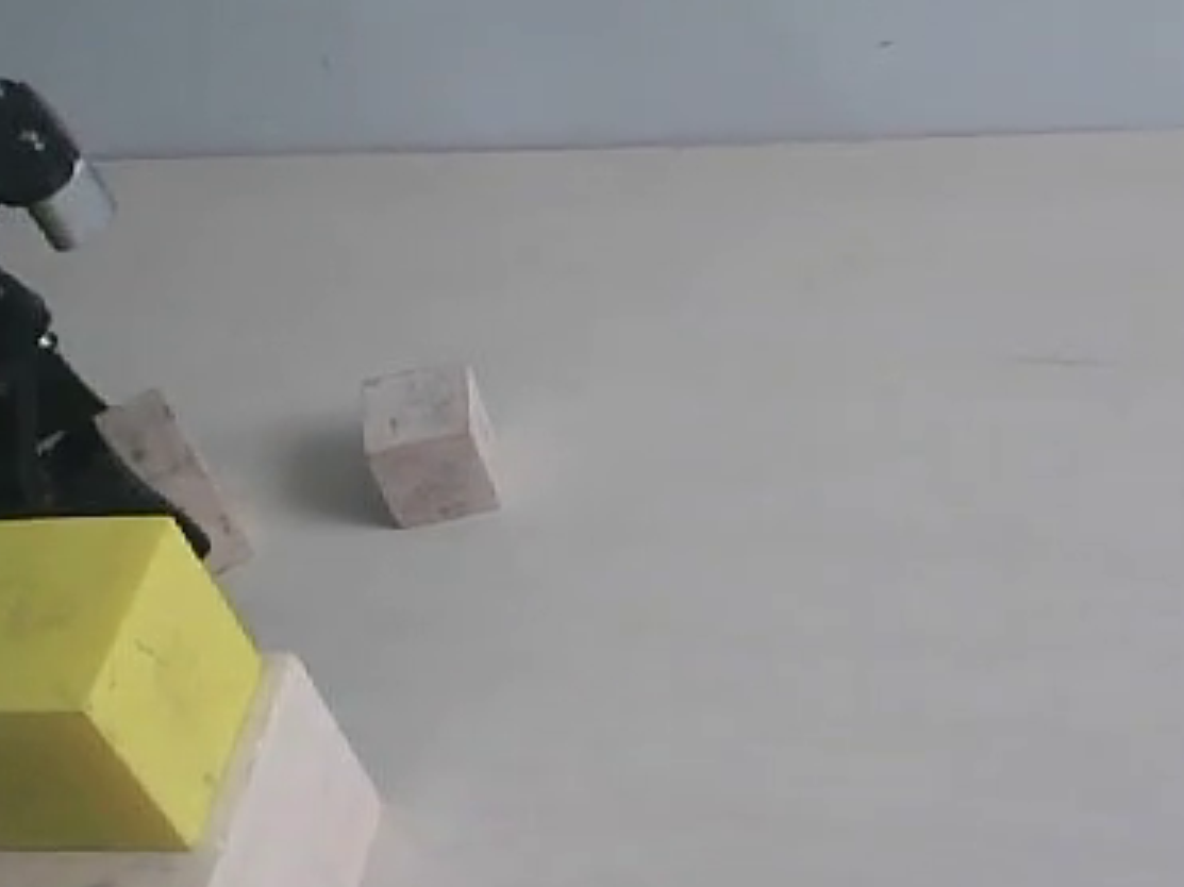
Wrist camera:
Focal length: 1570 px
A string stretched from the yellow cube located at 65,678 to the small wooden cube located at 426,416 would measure 21.8cm.
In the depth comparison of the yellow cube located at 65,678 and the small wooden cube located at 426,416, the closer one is the yellow cube.
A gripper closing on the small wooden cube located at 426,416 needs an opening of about 4.4cm.
